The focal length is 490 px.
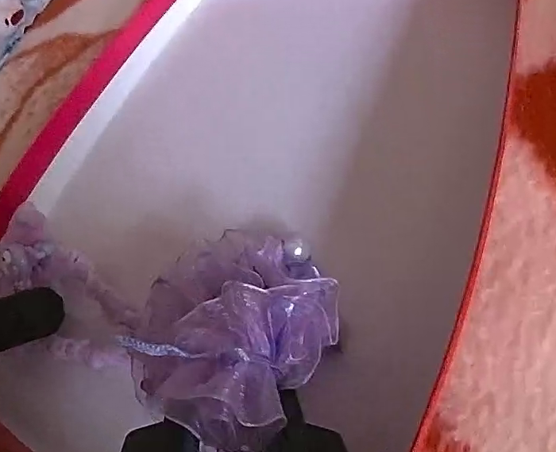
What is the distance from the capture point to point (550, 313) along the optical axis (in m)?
0.135

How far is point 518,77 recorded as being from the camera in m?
0.183

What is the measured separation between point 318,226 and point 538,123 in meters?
0.098

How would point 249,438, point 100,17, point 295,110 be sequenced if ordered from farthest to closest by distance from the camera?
point 100,17 > point 295,110 > point 249,438

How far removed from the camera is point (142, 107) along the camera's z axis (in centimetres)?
25.4

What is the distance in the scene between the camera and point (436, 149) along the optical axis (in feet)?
0.570

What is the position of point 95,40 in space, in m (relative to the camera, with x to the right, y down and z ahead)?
(-0.133, -0.142, 0.331)

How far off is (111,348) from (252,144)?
0.337 ft

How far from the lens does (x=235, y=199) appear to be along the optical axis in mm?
195

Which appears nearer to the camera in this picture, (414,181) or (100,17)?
(414,181)

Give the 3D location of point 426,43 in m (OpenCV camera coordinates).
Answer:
(0.069, -0.083, 0.206)

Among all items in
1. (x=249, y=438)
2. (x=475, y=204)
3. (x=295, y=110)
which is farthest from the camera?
(x=295, y=110)

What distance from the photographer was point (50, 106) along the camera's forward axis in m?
0.301

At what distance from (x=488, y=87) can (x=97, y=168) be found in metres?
0.188

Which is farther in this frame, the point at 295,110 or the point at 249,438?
the point at 295,110

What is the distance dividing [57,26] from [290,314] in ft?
1.237

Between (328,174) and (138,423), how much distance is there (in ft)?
0.375

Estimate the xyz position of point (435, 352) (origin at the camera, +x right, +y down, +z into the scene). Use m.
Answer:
(0.047, 0.036, 0.135)

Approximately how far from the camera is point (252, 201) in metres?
0.192

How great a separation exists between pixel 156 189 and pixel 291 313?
0.112 meters

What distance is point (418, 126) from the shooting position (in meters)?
0.183

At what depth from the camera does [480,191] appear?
0.156 m
